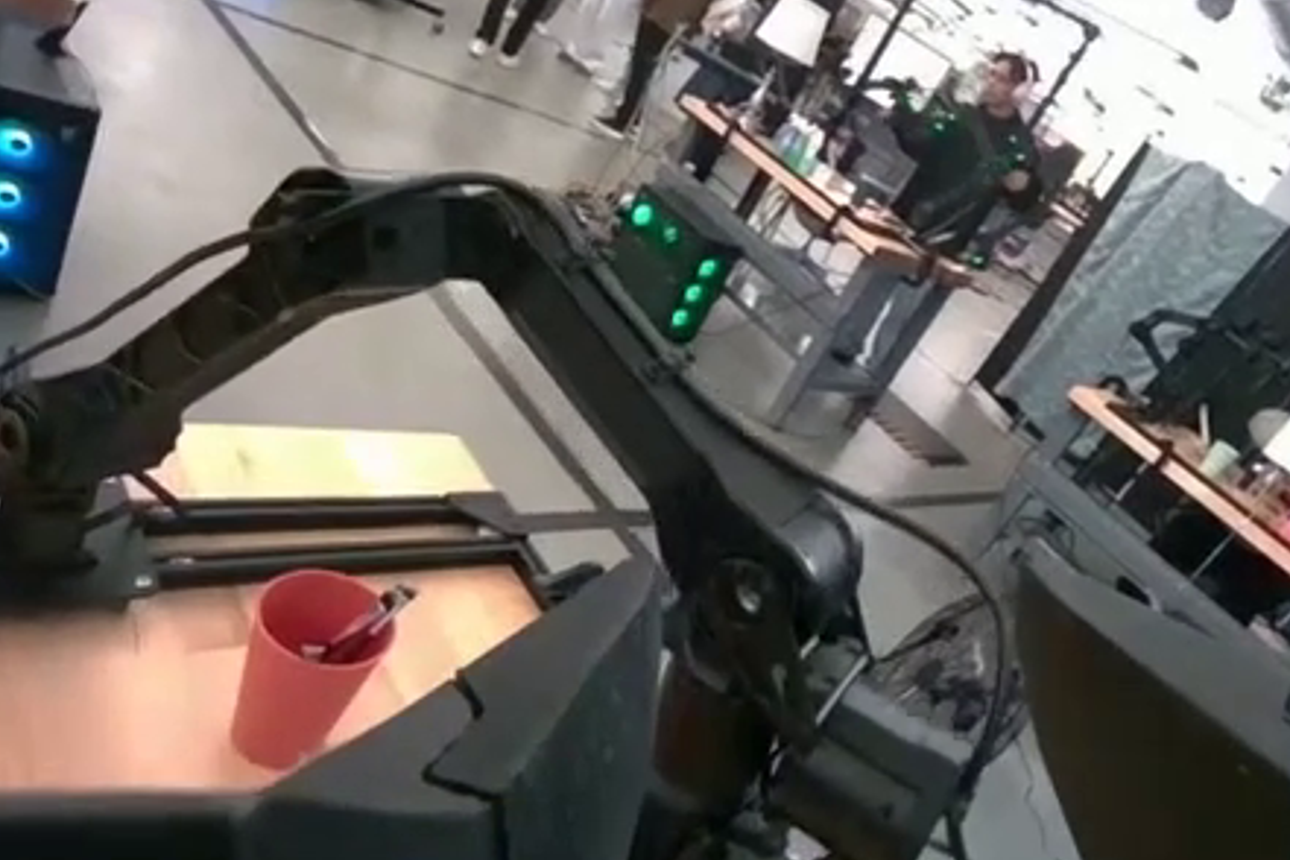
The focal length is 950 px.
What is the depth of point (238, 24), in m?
4.279
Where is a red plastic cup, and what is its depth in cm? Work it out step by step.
Location: (293, 691)
Opposite edges: (243, 756), (350, 578)
Size in the image = sqrt((350 - 243)**2 + (756 - 578)**2) = 208 px
Physical size ~ 12.4 cm
Distance = focal length * physical size / size in the image = 950 * 12.4 / 208 = 56.6 cm
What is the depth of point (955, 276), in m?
3.861
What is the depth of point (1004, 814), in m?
2.404
